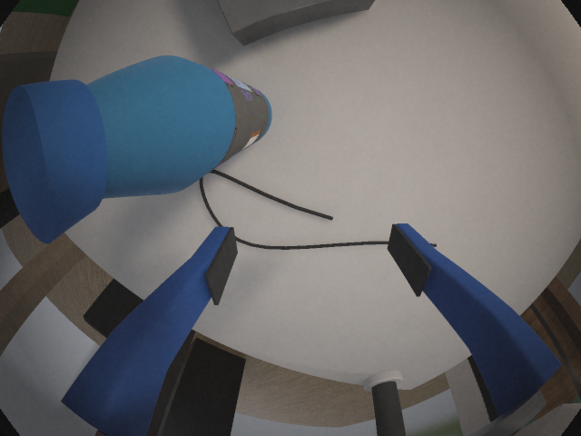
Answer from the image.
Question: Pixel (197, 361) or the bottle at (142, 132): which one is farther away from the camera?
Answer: Pixel (197, 361).

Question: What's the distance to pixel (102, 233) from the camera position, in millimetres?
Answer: Estimated at 220 millimetres.

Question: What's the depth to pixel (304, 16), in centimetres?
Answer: Around 10.3 centimetres.

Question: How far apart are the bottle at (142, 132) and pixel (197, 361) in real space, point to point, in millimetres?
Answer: Straight line: 1768 millimetres.

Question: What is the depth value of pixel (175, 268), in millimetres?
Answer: About 232 millimetres from the camera.

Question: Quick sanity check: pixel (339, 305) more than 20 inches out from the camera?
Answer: no

